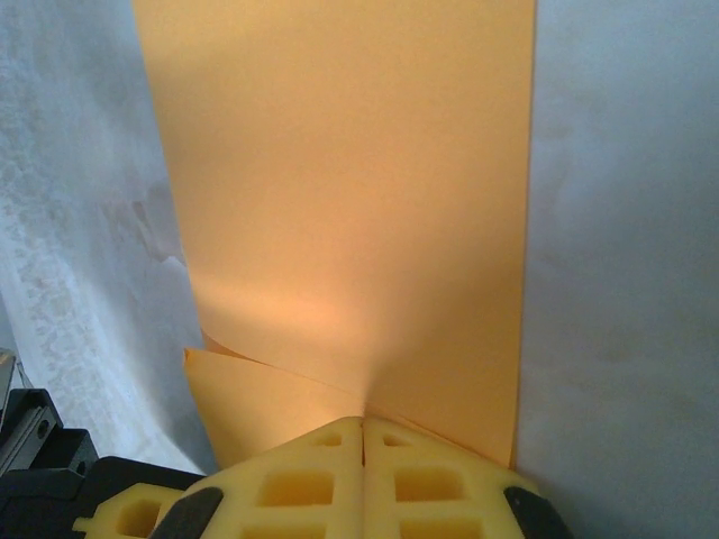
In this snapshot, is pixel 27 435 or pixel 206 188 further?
pixel 27 435

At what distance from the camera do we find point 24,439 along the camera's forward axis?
0.449 feet

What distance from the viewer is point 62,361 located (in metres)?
0.349

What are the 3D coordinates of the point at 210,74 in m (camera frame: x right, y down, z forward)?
(-0.034, -0.046, 0.101)

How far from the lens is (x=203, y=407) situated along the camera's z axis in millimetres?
153

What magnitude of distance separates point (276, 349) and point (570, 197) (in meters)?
0.079

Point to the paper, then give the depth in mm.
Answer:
(349, 202), 80 mm

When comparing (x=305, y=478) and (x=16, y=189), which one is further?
(x=16, y=189)

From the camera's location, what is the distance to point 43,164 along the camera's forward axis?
232mm

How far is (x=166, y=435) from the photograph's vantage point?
7.81 inches

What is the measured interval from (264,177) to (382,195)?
3.4cm

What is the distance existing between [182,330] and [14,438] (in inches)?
2.26

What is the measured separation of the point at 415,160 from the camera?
0.224 ft

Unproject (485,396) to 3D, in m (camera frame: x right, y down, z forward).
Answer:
(0.020, 0.019, 0.070)

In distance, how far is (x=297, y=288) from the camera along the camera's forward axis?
98 millimetres

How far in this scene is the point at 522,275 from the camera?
0.199 ft

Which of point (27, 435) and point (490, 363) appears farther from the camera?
point (27, 435)

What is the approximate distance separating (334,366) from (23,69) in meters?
0.230
